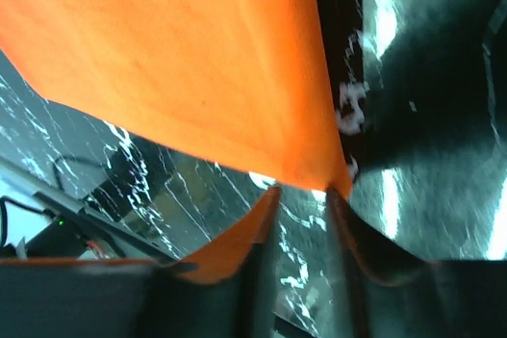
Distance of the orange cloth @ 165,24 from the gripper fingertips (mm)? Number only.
81
